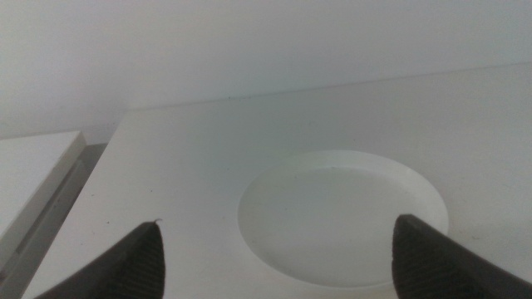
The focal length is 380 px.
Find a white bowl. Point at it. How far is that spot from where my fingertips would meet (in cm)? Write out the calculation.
Where the fingertips would meet: at (281, 241), depth ≈ 11.9 cm
White bowl: at (341, 217), depth ≈ 34.8 cm
Forward = object depth - fingertip depth = 34.8 - 11.9 = 22.9 cm
Right of the fingertips ≈ 6.2 cm
Down from the fingertips ≈ 3.2 cm
Total distance = √(forward² + right² + down²) = √(22.9² + 6.2² + 3.2²) = 23.9 cm
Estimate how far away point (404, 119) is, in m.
0.498
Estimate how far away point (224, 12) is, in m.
0.549
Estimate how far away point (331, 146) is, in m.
0.460
